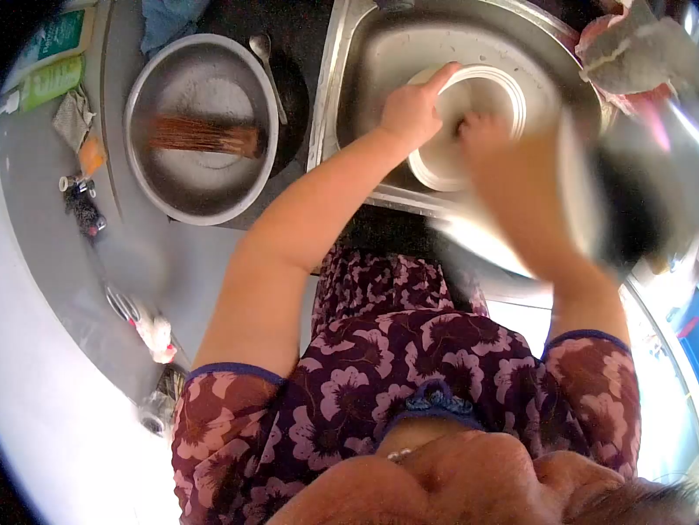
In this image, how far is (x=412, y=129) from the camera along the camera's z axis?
0.288 meters

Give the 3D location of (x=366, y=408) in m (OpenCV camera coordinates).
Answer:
(0.011, 0.111, 0.184)

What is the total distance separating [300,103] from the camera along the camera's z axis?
0.389 metres

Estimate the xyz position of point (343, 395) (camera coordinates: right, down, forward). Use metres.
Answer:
(-0.006, 0.099, 0.185)

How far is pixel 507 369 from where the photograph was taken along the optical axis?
0.176 metres

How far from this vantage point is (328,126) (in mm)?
369

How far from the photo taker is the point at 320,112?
35.5cm

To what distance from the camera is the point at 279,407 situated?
6.32 inches

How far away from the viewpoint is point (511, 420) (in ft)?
0.461

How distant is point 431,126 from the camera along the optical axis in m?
0.297

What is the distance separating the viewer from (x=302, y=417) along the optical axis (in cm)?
16.1
